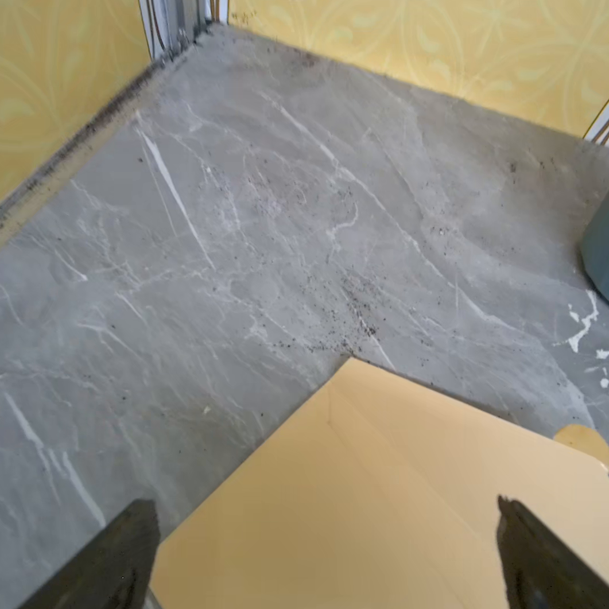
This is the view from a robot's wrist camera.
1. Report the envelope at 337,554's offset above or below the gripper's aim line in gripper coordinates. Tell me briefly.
Move 2.8in down.
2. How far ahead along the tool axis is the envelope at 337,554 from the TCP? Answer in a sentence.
Only counting the approach direction, the envelope at 337,554 is forward of the fingertip plane by 1.5in.
